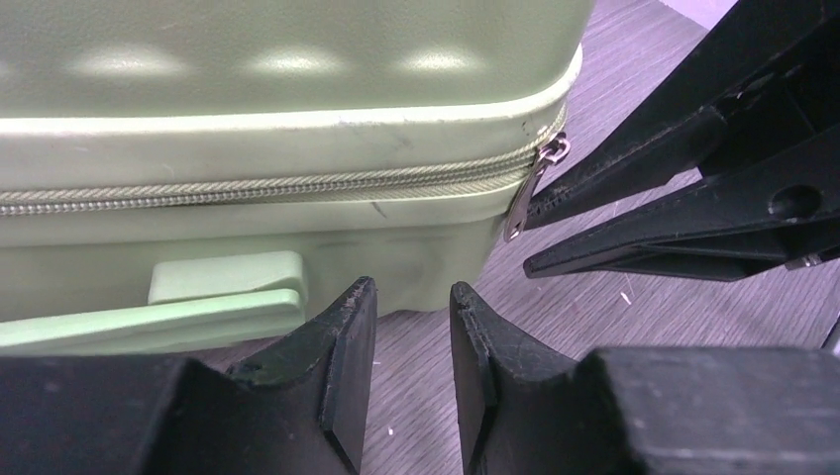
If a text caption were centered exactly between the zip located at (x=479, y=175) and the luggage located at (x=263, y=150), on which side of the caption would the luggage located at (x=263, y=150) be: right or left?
Left.
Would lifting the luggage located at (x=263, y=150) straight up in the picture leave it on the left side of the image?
Yes.
